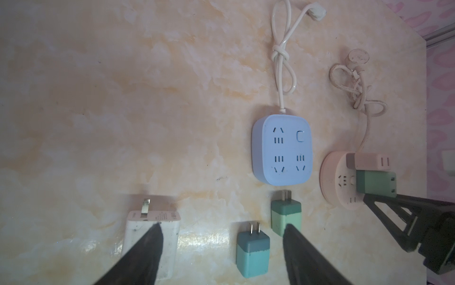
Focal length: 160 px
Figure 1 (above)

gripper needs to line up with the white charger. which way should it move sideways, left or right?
Left.
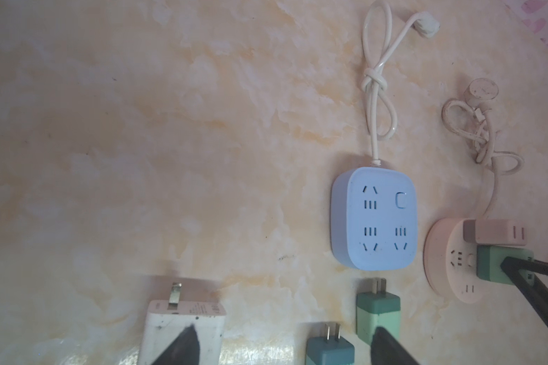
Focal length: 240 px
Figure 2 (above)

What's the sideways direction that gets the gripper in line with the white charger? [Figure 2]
Left.
